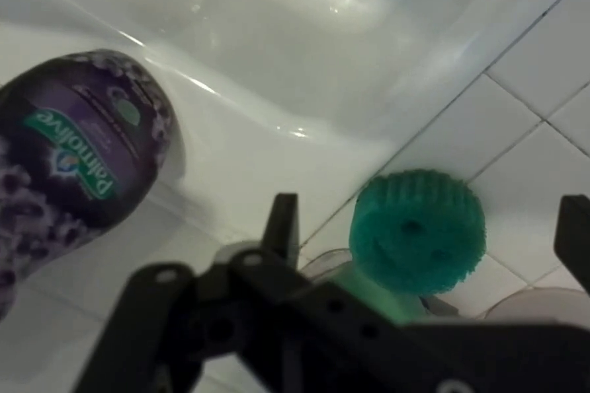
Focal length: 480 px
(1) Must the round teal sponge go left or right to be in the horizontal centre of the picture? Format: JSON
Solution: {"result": "left"}
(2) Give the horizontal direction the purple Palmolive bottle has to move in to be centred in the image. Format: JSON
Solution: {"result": "right"}
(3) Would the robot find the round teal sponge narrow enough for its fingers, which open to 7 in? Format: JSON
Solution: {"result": true}
